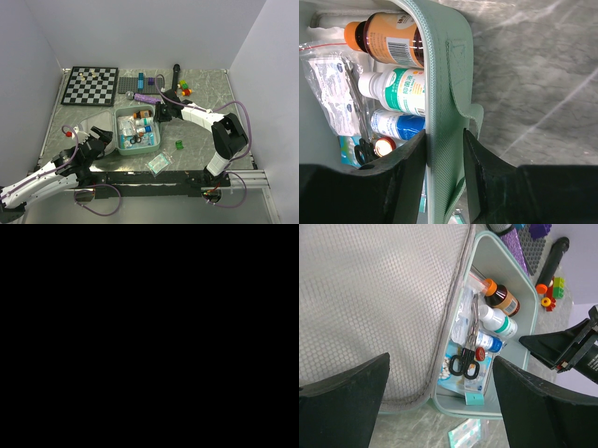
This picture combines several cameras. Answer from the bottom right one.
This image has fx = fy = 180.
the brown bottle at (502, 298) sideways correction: 0.104 meters right.
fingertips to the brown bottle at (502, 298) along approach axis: 0.188 meters.
